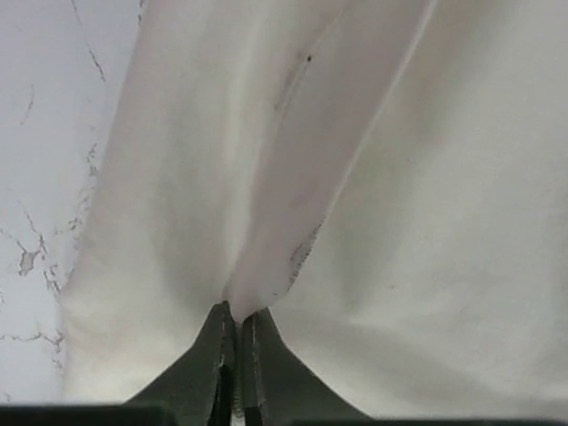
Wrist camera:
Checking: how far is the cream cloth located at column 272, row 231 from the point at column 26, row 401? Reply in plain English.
My estimate is 13.5 centimetres.
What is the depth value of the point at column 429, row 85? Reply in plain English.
It's about 12.9 centimetres away.
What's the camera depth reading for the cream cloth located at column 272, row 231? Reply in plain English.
Close to 14.5 centimetres.
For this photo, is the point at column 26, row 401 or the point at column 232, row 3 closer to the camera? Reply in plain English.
Pretty sure it's the point at column 232, row 3.
